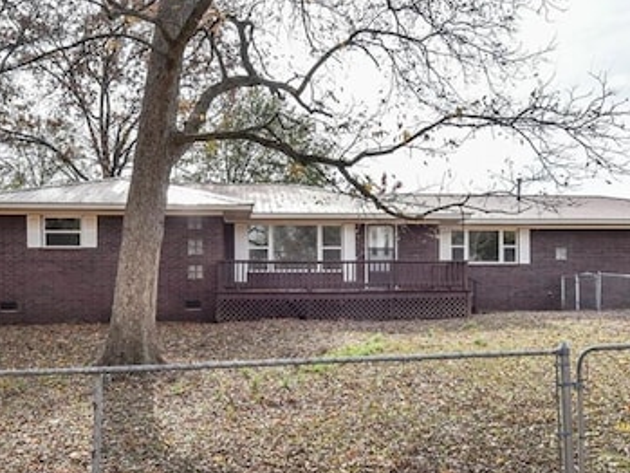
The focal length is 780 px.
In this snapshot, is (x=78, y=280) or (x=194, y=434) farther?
(x=78, y=280)

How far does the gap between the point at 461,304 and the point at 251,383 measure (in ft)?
38.0

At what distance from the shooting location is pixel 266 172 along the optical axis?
119 ft

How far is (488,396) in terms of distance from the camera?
8.37m

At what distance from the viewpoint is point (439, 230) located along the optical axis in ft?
72.8

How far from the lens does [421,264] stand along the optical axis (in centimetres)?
2043

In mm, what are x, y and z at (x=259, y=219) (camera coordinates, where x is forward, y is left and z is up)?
(20923, 1476, 466)

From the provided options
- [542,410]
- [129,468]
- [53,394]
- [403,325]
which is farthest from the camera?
[403,325]

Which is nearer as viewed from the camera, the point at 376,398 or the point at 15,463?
the point at 15,463

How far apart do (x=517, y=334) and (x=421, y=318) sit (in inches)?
192

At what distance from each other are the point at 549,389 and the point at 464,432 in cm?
239

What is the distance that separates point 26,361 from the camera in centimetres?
1349

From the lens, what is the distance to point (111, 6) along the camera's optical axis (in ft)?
33.7

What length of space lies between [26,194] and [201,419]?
13.4 m

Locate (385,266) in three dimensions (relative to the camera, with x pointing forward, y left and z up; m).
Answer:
(20.78, -1.89, -0.79)

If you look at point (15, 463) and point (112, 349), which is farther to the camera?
point (112, 349)

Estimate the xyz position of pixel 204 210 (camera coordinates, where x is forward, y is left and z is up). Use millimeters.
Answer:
(18691, 2595, 630)

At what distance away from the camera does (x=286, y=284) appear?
65.5 feet

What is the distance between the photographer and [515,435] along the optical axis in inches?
268

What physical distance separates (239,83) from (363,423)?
6.48 meters

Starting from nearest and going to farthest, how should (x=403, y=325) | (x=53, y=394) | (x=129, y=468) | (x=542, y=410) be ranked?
(x=129, y=468)
(x=542, y=410)
(x=53, y=394)
(x=403, y=325)

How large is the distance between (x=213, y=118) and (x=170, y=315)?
13.9m

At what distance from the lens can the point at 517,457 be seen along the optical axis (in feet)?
20.2
